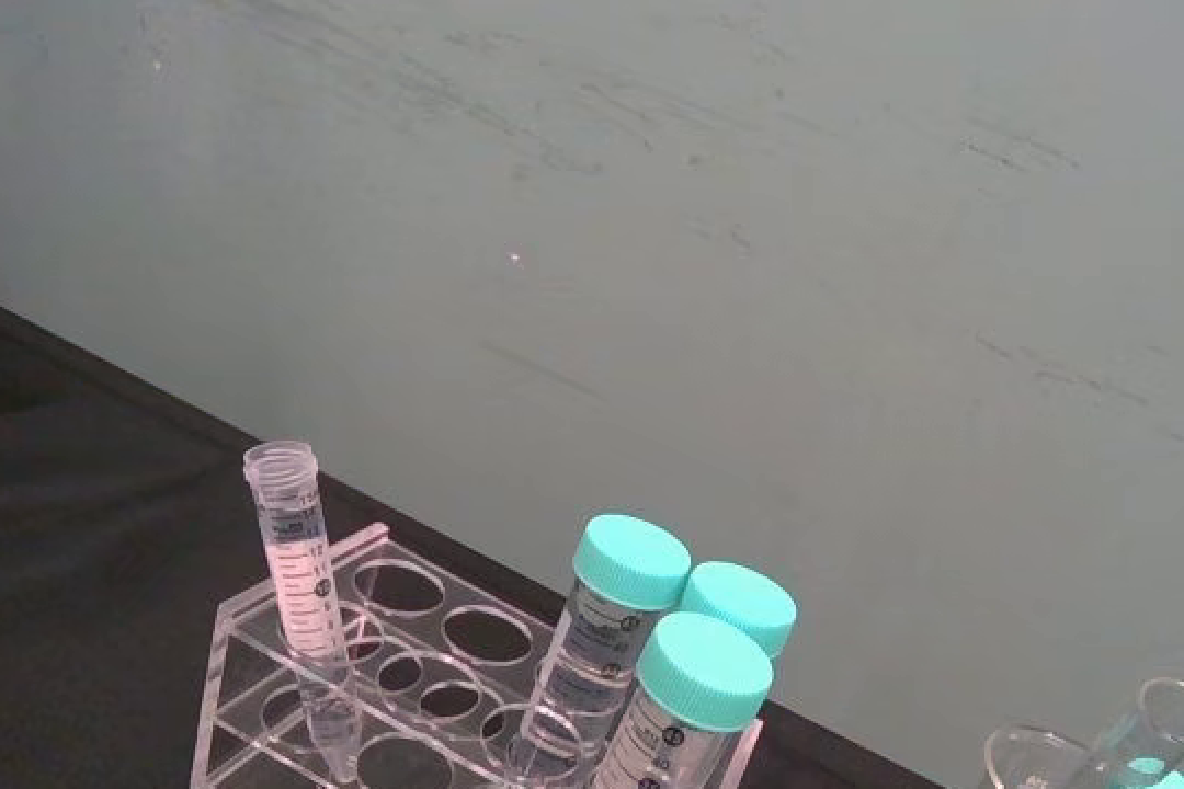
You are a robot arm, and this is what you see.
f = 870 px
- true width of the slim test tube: 1.6cm
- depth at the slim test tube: 24.2cm
